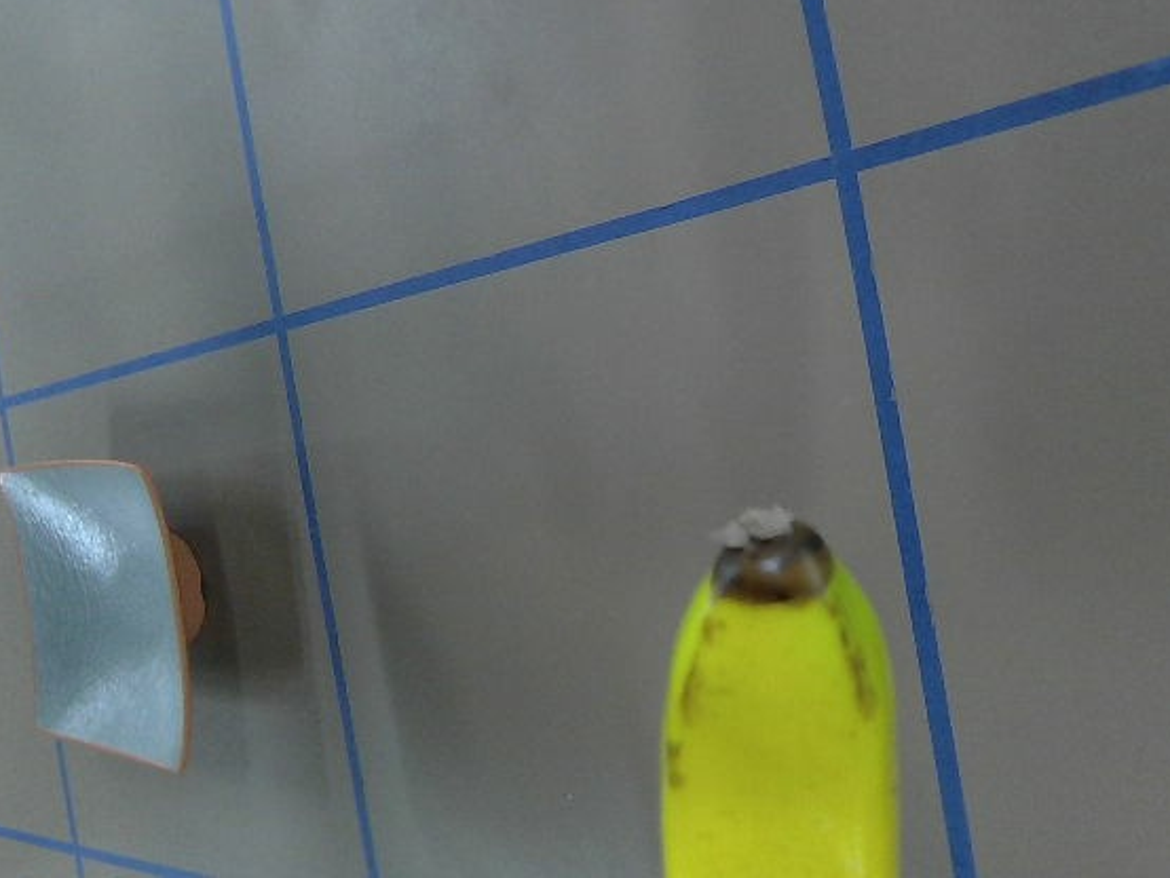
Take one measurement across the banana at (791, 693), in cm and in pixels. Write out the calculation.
True size ≈ 3.1 cm
Edge pixels: (668, 693), (892, 693)
Apparent size = 892 - 668 = 224 px
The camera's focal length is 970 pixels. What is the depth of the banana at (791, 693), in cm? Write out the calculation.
Distance = focal length × true size / apparent size = 970 × 3.1 / 224 = 13.4 cm
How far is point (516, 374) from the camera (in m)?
0.538
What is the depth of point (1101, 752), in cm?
38.9
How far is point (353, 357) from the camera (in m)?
0.609
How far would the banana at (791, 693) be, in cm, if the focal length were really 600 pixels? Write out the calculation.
Distance = focal length × true size / apparent size = 600 × 3.1 / 224 = 8.3 cm
